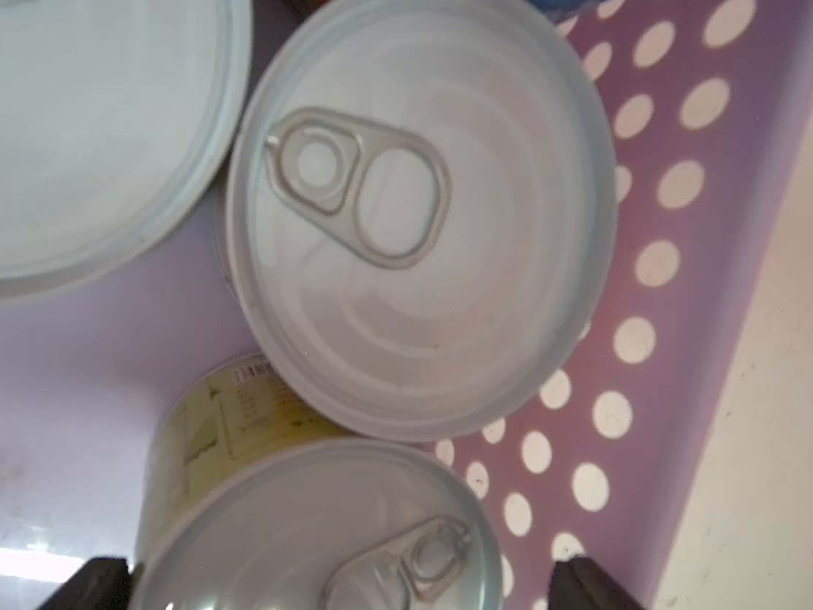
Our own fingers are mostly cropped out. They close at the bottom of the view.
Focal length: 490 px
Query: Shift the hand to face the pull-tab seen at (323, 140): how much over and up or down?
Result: Left 0.6cm, up 7.5cm.
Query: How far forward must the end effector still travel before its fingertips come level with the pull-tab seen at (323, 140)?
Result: Approx. 1.9cm.
